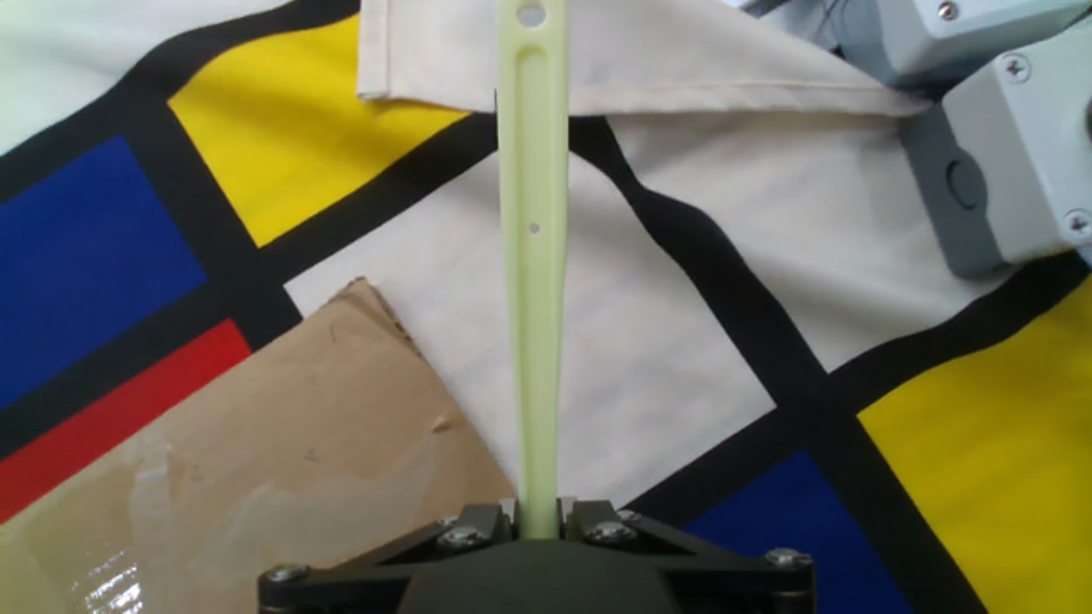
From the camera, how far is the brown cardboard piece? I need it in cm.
I'd estimate 32.5 centimeters.
